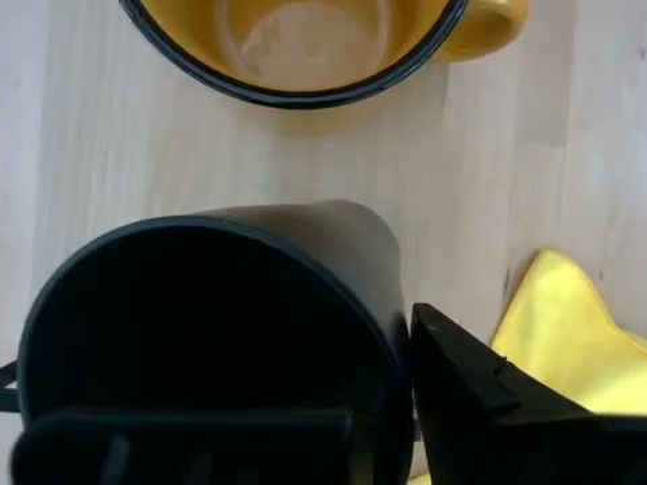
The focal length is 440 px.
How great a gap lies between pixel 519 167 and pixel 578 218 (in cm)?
7.2

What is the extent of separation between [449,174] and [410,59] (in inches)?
9.56

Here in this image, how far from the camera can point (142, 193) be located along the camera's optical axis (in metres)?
0.371

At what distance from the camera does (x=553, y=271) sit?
0.361 metres

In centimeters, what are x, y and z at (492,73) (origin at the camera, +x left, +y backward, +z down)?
(-14.6, -36.5, -14.6)

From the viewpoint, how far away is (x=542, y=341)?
0.363m

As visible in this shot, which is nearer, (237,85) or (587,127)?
(237,85)

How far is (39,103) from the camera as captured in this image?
14.39 inches

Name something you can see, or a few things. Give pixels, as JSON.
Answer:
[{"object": "small black cup", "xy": [194, 336]}]

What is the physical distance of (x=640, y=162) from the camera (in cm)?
36.9

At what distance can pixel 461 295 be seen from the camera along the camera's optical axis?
0.376m

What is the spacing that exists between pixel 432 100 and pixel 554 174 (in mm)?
127

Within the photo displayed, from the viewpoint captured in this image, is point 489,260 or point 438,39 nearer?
point 438,39

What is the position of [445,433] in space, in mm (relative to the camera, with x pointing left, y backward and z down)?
(-21, -73, 33)

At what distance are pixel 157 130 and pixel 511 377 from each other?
0.362 meters

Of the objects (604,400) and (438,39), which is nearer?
(438,39)

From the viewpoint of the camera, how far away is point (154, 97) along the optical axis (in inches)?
14.40

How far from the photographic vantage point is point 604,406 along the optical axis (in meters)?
0.336
